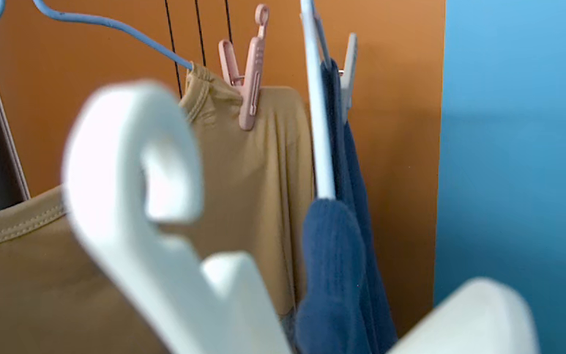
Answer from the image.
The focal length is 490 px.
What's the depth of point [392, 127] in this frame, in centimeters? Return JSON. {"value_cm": 43.3}
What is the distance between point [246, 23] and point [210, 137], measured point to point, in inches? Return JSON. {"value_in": 7.5}
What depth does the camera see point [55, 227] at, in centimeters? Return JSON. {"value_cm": 25.1}
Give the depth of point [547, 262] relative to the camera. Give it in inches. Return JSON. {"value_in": 15.6}
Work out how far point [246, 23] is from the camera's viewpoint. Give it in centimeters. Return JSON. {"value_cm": 47.7}
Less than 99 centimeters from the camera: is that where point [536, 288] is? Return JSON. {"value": true}
